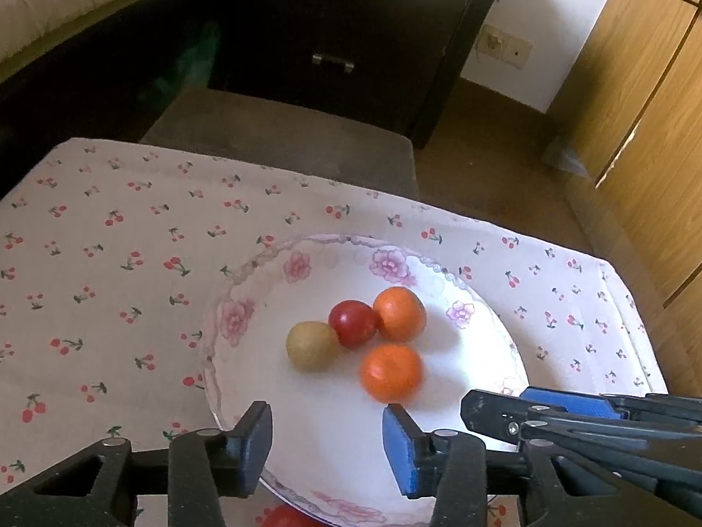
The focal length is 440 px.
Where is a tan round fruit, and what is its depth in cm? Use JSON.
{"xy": [310, 343], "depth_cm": 23.7}
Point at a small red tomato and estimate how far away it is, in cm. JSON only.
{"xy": [352, 319], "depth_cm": 24.6}
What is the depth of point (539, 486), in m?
0.074
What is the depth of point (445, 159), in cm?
103.4
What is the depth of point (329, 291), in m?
0.276
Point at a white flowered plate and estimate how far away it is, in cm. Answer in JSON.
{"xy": [326, 464], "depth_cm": 20.9}
